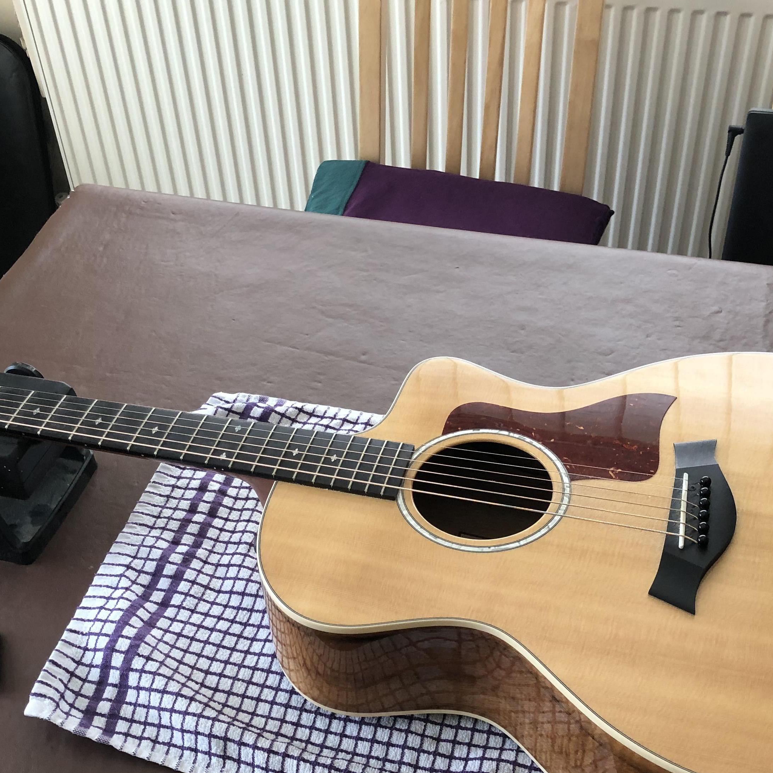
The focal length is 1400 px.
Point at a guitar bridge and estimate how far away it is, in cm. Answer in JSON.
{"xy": [693, 524], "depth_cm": 113.5}
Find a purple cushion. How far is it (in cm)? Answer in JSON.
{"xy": [474, 205], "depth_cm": 179.2}
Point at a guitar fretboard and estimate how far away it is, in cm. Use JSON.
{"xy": [151, 432], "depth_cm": 127.0}
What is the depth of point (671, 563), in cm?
111.6
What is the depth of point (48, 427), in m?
1.262
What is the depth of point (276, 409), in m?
1.359
